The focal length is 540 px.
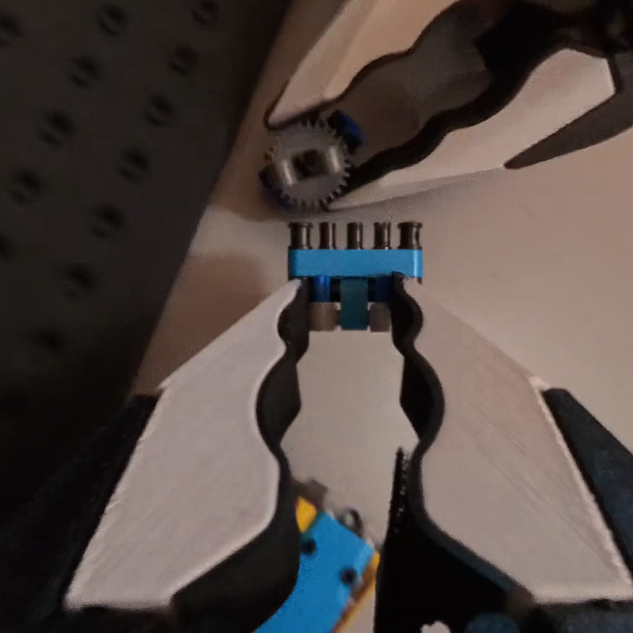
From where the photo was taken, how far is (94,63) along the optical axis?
184 mm

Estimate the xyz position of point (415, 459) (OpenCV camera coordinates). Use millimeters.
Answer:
(15, 22, 79)

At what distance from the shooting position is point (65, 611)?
62mm

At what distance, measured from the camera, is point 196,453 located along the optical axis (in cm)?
8.2

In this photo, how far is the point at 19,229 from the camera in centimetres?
16.9

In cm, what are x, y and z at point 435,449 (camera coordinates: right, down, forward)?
(1.9, 2.1, 8.0)

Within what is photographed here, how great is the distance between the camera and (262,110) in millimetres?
223

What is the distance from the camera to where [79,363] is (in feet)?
0.553

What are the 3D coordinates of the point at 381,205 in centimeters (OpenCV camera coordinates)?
(2.9, -4.5, 22.7)

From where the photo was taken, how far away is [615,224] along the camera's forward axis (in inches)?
10.15

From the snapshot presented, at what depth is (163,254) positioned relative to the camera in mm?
186

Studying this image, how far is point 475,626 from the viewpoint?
5.7 cm
